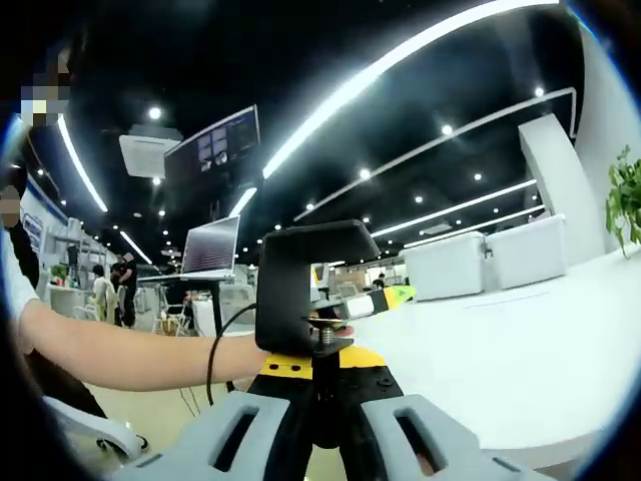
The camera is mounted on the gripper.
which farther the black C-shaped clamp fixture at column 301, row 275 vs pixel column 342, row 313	pixel column 342, row 313
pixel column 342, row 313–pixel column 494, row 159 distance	445.5 cm
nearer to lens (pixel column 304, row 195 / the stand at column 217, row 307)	the stand at column 217, row 307
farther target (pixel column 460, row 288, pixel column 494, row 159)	pixel column 494, row 159
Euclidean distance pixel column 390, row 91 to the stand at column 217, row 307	265.9 cm
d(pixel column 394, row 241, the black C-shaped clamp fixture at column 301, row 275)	573.6 cm
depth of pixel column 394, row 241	556.8 cm
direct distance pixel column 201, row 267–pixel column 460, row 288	112.0 cm
